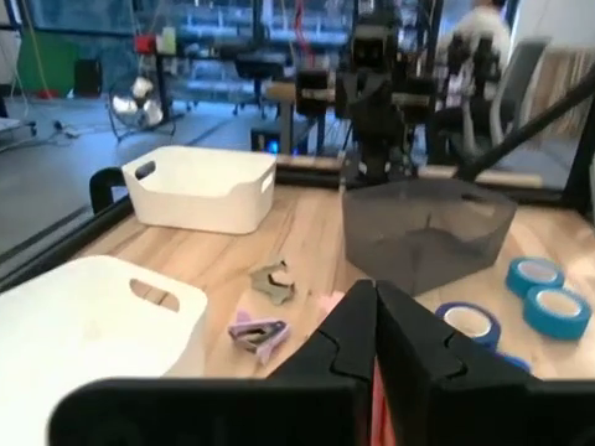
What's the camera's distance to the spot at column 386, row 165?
The spot at column 386, row 165 sits about 70.0 centimetres away.
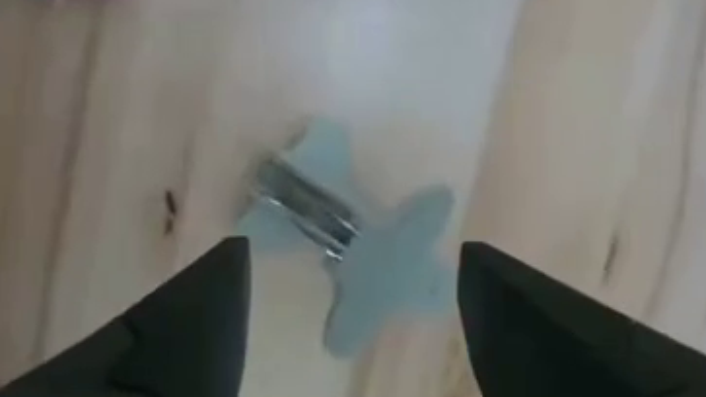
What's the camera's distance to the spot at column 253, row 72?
The spot at column 253, row 72 sits about 14.6 centimetres away.
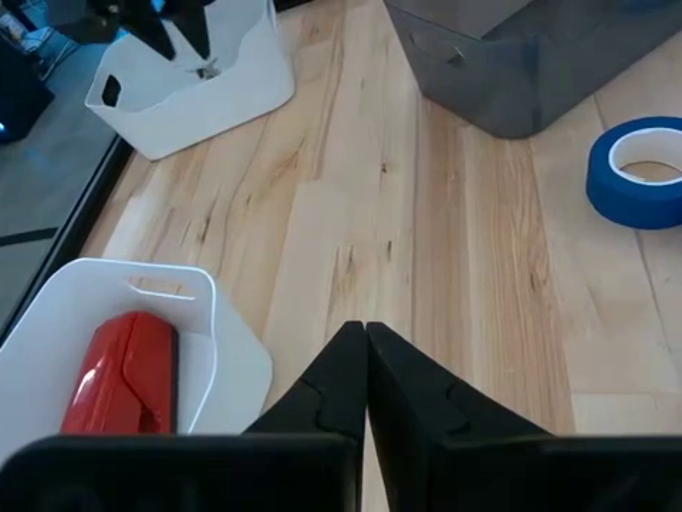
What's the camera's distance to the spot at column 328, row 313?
The spot at column 328, row 313 sits about 29.1 centimetres away.
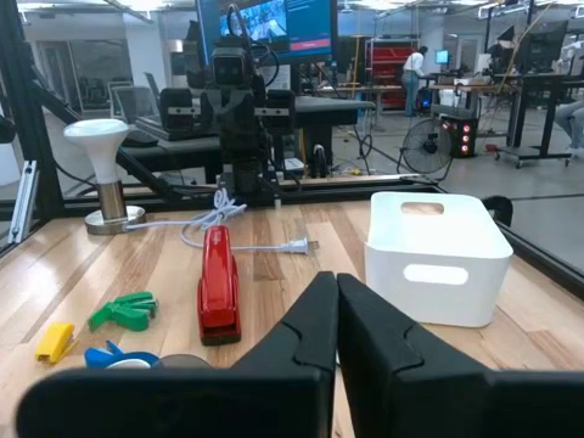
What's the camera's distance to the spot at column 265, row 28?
The spot at column 265, row 28 sits about 108.5 centimetres away.
